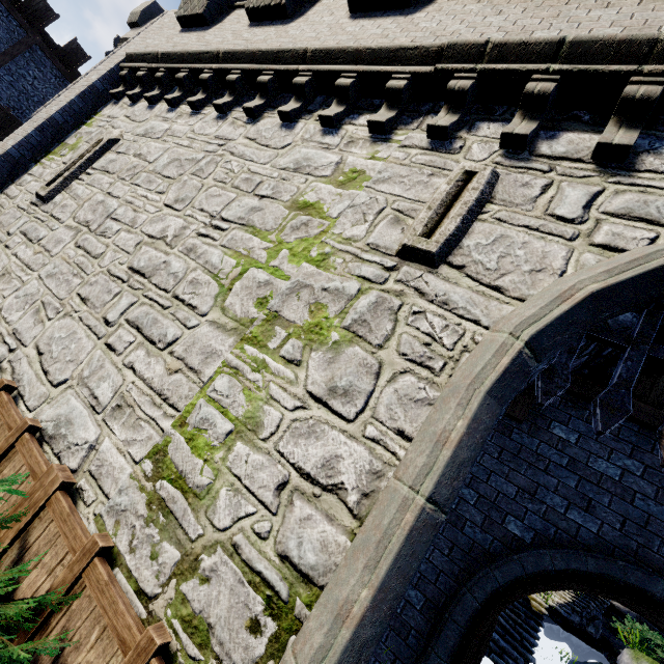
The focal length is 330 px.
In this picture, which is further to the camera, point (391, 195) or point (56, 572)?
point (391, 195)

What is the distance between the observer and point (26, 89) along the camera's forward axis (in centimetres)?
1853

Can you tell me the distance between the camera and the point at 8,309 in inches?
228

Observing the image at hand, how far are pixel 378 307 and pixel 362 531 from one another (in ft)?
6.83

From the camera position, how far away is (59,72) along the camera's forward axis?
19250 mm

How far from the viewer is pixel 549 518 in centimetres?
430

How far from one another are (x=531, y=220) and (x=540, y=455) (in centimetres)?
322

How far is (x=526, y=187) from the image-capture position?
377 cm

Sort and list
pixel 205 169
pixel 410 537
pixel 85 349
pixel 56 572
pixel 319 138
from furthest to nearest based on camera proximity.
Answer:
pixel 205 169, pixel 319 138, pixel 85 349, pixel 56 572, pixel 410 537

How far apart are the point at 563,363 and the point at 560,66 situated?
3532mm

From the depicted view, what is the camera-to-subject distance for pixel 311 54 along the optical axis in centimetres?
607

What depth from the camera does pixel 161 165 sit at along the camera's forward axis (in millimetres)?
6770

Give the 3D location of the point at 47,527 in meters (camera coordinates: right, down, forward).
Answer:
(-2.81, 1.93, 3.28)

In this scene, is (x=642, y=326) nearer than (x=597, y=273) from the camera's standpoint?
No

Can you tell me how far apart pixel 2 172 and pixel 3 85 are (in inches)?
614

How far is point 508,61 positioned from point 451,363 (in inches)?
166

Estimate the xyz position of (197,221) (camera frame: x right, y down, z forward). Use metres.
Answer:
(-2.19, -1.80, 5.42)

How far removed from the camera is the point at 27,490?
3.57 meters

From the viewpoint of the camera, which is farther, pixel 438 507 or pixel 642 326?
pixel 642 326

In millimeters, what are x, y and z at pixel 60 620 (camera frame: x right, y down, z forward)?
(-2295, 2444, 2809)

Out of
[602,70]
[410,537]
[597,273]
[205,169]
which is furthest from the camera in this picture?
[205,169]

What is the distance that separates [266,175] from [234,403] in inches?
152

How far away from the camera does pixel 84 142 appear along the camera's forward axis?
8688mm
